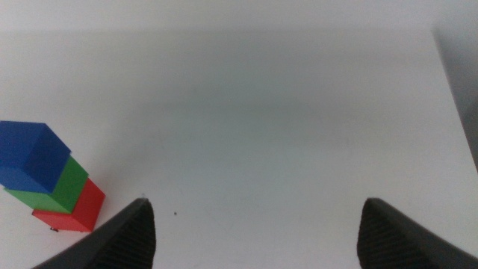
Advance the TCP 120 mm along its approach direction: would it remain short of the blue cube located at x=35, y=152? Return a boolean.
True
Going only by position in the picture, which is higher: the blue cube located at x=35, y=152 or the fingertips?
The blue cube located at x=35, y=152
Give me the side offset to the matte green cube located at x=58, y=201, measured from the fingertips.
Left: 192 mm
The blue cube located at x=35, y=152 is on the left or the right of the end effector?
Left
